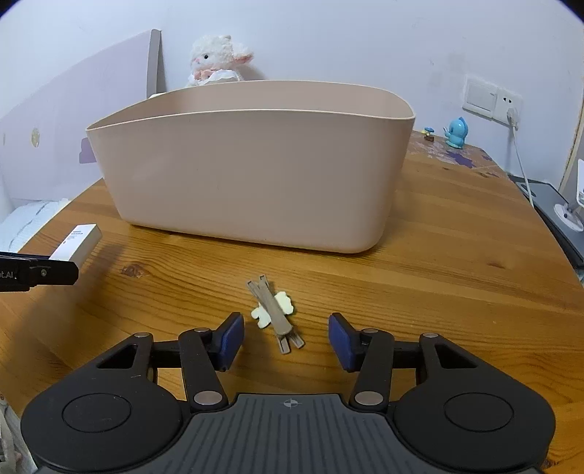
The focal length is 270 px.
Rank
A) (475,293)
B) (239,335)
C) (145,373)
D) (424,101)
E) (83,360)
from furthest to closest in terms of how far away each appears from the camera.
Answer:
(424,101)
(475,293)
(83,360)
(239,335)
(145,373)

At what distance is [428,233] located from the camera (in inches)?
10.10

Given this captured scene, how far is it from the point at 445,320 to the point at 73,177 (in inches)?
46.96

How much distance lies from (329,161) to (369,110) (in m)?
0.193

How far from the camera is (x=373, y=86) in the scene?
53.0cm

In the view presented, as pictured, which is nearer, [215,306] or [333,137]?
[333,137]

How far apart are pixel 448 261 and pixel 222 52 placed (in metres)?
0.594

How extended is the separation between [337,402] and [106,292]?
0.734ft

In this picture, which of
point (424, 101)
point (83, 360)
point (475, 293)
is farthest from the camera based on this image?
point (424, 101)

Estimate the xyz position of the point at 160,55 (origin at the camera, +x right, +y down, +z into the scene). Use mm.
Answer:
(-378, -576, 559)

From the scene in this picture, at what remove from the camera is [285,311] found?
0.184m

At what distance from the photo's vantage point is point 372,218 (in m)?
0.196

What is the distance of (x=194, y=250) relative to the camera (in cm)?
23.8

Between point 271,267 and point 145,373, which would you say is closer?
point 145,373

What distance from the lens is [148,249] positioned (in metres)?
0.241

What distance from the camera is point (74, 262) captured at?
17.7cm

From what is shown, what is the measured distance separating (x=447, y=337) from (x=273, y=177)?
0.167 meters

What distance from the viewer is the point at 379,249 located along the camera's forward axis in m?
0.238

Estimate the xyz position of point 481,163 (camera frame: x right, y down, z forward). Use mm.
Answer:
(396, -192, 443)

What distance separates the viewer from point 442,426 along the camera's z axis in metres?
0.043

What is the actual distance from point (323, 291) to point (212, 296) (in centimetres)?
8.4

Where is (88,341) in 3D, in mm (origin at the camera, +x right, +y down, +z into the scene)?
(-156, 66, 160)
